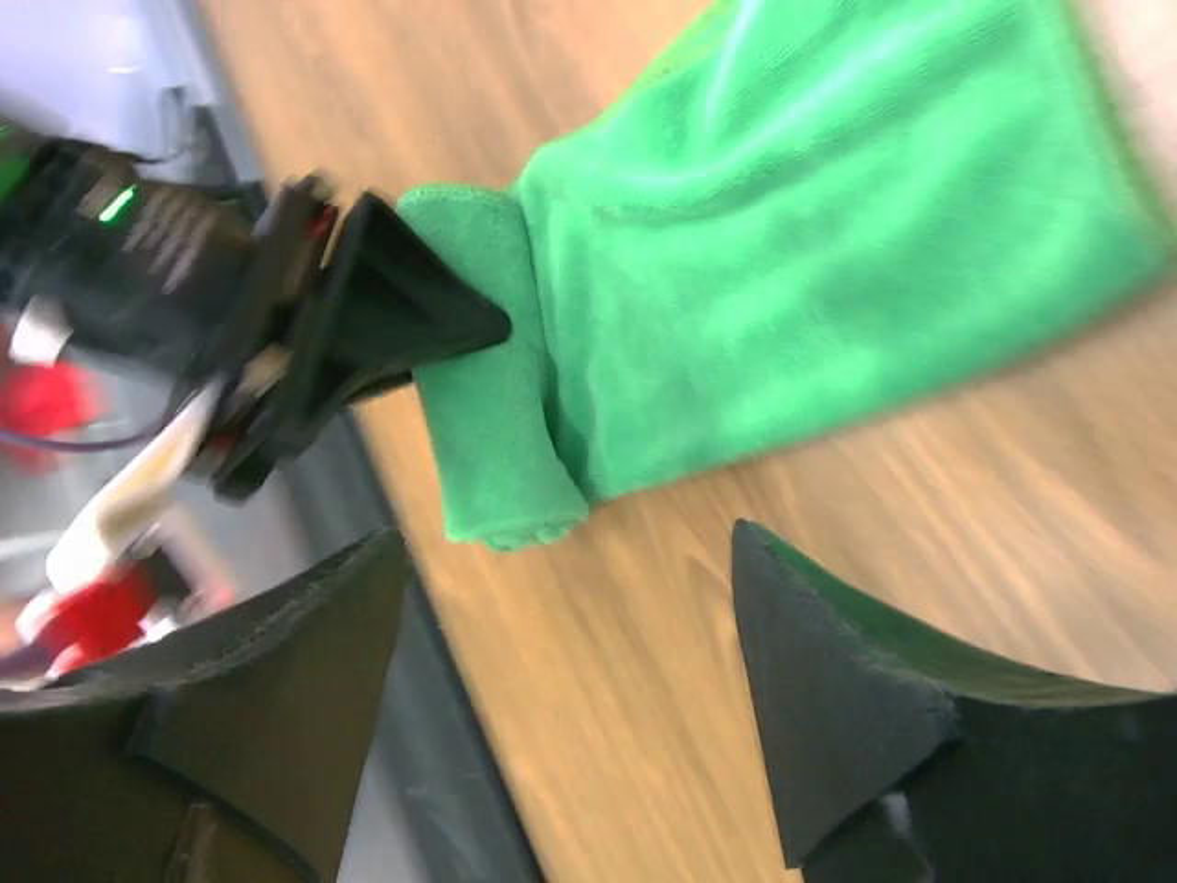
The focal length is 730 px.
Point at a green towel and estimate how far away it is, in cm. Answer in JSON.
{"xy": [848, 203], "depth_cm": 21.6}
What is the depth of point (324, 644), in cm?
10.5
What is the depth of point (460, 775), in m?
0.421
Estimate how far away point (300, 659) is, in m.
0.097
